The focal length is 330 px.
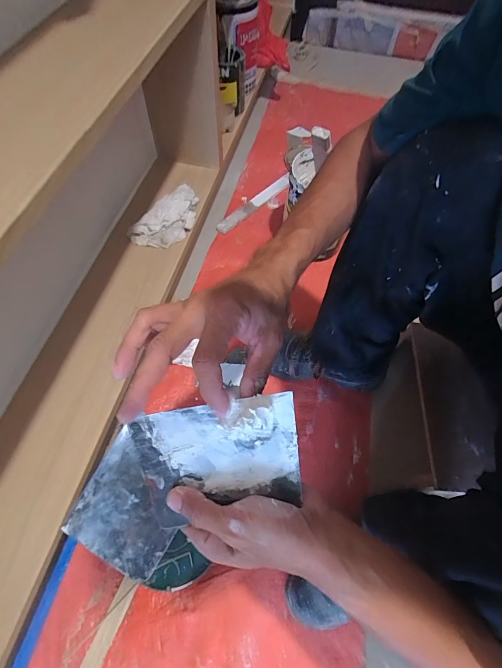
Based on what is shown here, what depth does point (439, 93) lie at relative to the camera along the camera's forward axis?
0.263 m

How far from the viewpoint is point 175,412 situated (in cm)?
27.3

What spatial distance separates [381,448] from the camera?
62.4 centimetres

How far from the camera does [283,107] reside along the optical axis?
1233 mm

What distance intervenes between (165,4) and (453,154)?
59.0 cm

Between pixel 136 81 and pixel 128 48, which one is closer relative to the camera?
pixel 136 81

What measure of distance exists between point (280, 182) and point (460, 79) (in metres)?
0.806

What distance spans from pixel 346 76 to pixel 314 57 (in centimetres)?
18.0

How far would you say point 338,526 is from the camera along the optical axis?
9.91 inches

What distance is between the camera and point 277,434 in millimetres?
253

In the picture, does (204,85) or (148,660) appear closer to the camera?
(148,660)

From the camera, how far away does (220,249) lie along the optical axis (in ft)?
2.820

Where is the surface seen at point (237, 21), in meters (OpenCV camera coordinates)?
(-0.035, -0.795, 0.842)

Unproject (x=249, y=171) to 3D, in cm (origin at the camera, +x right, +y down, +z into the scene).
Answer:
(-0.4, -49.8, 101.9)

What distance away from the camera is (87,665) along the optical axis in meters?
0.465

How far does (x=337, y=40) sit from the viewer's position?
4.844ft

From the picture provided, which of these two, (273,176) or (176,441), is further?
(273,176)

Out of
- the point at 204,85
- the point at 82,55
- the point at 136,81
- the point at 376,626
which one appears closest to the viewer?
the point at 376,626

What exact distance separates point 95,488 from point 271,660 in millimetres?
421

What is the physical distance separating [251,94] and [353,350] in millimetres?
960

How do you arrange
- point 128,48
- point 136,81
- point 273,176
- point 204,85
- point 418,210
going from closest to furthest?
point 418,210 < point 136,81 < point 128,48 < point 204,85 < point 273,176

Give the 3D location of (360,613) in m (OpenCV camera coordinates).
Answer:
(0.074, 0.190, 0.225)

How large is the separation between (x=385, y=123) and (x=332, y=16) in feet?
5.284
